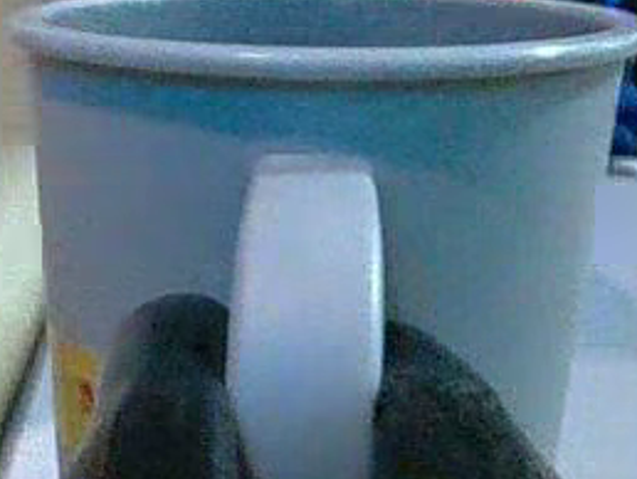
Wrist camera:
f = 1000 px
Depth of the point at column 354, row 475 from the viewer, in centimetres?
8 cm from the camera.
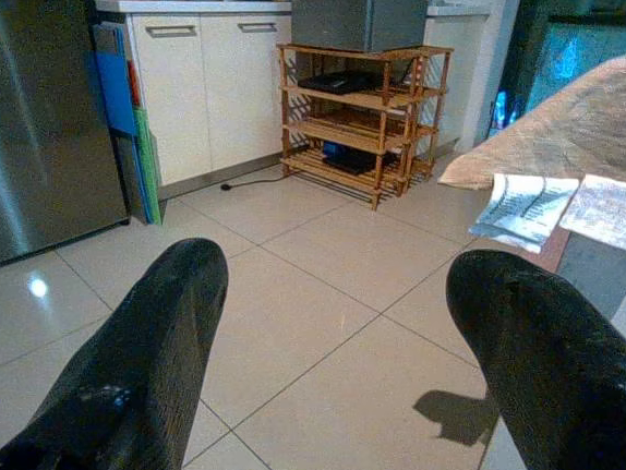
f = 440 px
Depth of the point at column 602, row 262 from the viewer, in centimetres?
40 cm from the camera.
